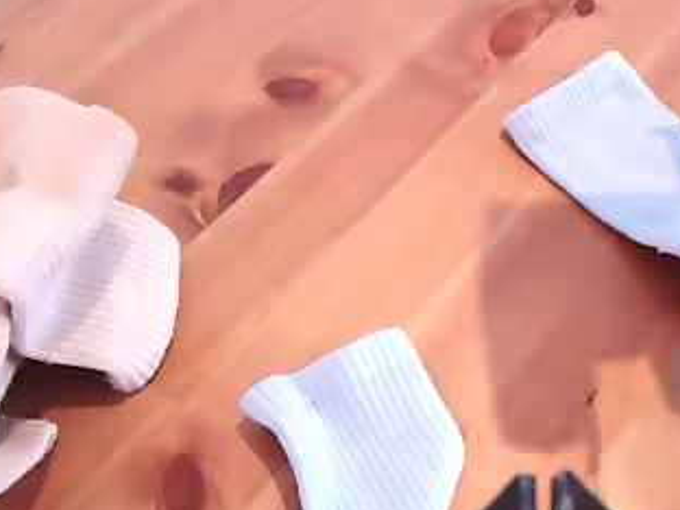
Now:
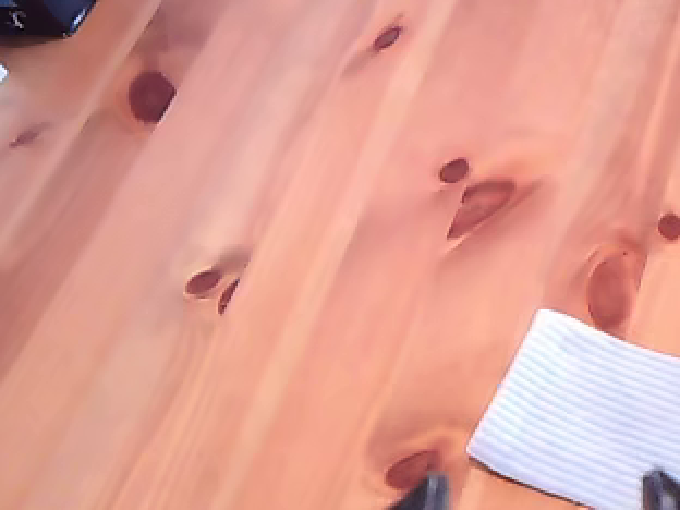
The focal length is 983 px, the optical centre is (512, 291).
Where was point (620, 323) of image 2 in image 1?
[511, 55]
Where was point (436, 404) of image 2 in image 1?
[333, 52]
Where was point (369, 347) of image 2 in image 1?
out of view
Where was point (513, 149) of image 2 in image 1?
out of view
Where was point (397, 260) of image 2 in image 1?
out of view
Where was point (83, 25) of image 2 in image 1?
out of view
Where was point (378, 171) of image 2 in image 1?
out of view
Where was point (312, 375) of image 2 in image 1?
out of view
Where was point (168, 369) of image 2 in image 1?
out of view
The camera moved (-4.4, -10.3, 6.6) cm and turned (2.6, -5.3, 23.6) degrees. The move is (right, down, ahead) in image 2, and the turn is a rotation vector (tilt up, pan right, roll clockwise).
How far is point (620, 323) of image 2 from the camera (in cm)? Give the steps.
Match in image 1: (511, 55)
Lens distortion: small
Corrected for the turn = (511, 55) rotated by (-2.6, 5.3, -23.6) degrees = (515, 102)
Parallax in y = 102 - 323 = -221 px
Pixels from centre = 102 - 291 = -189 px
Depth = (focal length × move down - pixels from centre × move ahead) / parallax = (983 × (-10.3) - (-189) × 6.6) / (-221) = (-10124.9 - (-1247.4)) / (-221) = -8877.5 / (-221) = 40.2 cm
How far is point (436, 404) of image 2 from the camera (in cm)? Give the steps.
Match in image 1: (333, 52)
Lens distortion: small
Corrected for the turn = (333, 52) rotated by (-2.6, 5.3, -23.6) degrees = (355, 172)
Parallax in y = 172 - 404 = -232 px
Pixels from centre = 172 - 291 = -119 px
Depth = (focal length × move down - pixels from centre × move ahead) / parallax = (983 × (-10.3) - (-119) × 6.6) / (-232) = (-10124.9 - (-785.4)) / (-232) = -9339.5 / (-232) = 40.3 cm
